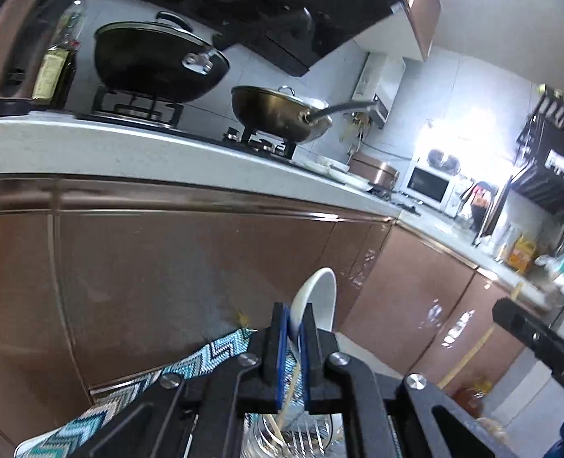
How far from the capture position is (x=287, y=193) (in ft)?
1.339

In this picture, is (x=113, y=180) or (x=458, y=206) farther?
(x=458, y=206)

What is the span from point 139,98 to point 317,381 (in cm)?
59.7

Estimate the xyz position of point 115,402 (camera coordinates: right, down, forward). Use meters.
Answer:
(-0.240, 0.237, 0.230)

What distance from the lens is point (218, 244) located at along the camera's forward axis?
1.166ft

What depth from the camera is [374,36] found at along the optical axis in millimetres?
997

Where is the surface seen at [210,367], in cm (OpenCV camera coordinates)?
(-12.7, 23.8, 37.6)

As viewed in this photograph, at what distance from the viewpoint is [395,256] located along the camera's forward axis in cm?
109.0

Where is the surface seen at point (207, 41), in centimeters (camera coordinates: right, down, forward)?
(-13.0, -32.3, 32.9)

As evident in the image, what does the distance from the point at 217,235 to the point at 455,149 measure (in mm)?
1688

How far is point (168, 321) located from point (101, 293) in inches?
5.07

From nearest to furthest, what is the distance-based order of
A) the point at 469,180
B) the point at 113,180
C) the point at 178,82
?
the point at 113,180 → the point at 178,82 → the point at 469,180

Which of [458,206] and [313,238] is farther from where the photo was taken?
[458,206]

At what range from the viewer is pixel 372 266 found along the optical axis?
113.5 cm

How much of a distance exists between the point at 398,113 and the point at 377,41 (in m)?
0.637

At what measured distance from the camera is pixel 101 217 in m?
0.209

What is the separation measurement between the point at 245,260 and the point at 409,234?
0.898 metres

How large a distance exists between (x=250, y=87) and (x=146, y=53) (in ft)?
1.106

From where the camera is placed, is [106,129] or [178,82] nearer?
[106,129]

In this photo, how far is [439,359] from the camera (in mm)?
912

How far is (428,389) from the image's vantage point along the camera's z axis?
2.27 inches

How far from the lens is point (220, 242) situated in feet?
1.170

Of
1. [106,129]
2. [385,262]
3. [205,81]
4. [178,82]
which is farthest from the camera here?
[385,262]
